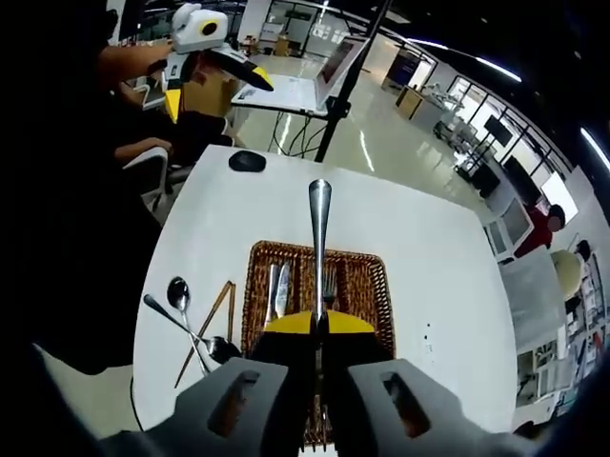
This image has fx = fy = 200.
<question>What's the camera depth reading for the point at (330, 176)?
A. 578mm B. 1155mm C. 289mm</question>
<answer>A.</answer>
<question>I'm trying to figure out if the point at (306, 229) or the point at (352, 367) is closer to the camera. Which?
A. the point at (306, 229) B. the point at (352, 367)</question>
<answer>B.</answer>
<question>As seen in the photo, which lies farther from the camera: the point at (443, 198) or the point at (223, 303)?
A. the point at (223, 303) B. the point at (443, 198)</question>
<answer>B.</answer>
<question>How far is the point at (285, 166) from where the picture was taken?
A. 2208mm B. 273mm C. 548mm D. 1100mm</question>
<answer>C.</answer>
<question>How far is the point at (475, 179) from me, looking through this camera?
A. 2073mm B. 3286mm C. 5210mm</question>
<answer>B.</answer>
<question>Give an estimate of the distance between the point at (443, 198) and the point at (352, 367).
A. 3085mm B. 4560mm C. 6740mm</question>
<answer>A.</answer>
